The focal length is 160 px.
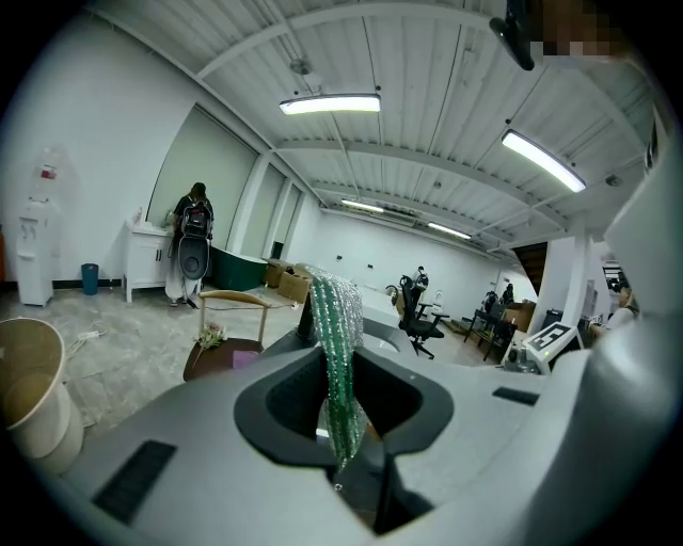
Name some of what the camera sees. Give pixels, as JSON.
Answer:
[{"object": "green strip", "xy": [335, 331]}]

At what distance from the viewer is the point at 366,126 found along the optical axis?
71.84 inches

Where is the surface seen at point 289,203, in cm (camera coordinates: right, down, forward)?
(-137.1, -185.1, 415.5)

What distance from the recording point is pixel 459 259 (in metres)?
4.391

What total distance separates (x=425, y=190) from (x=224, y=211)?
3.987 meters

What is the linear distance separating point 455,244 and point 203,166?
6.227 m

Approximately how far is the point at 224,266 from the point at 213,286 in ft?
1.406

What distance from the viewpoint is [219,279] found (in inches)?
88.83

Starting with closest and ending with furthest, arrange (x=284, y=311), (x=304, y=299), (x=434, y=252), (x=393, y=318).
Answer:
(x=393, y=318) → (x=284, y=311) → (x=304, y=299) → (x=434, y=252)

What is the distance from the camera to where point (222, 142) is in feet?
6.054

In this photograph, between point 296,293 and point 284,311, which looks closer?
point 284,311

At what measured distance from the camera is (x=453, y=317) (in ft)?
14.561

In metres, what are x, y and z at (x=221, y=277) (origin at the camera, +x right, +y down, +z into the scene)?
(-1.890, 0.126, 2.246)

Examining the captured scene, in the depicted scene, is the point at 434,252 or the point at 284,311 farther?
the point at 434,252

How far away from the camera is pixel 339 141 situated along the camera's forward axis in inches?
79.73

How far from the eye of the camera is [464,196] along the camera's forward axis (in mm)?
2592

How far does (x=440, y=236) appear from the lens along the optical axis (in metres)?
4.392

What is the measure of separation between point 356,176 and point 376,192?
0.716m
